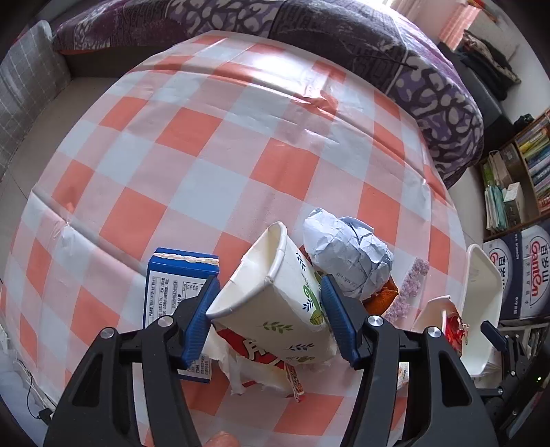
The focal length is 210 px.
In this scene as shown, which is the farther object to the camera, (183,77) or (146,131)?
(183,77)

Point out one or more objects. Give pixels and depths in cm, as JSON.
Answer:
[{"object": "blue carton", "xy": [171, 285], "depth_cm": 13.9}, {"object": "white paper cup", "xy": [275, 302], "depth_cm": 8.5}, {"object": "crumpled blue-grey paper ball", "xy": [347, 254], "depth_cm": 12.9}]

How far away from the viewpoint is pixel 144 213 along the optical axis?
0.17m

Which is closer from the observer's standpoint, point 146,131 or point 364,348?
point 364,348

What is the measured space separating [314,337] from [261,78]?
281 millimetres

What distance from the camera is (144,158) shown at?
0.18m

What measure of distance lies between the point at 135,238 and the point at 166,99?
171mm

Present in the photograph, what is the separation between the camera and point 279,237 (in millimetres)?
105

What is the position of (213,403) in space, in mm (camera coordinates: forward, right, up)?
(131, -50, -151)

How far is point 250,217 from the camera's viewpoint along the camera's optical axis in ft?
0.60

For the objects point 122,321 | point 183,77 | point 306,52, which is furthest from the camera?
point 306,52

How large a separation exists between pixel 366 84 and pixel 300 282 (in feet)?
1.20

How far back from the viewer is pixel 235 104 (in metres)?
0.21

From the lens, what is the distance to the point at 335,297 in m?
0.09

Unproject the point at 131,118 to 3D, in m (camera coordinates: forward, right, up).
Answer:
(0.189, -0.168, 0.132)

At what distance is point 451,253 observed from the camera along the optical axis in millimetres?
214

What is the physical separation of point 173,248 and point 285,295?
11.8 centimetres

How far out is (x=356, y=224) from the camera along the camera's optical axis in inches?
5.79
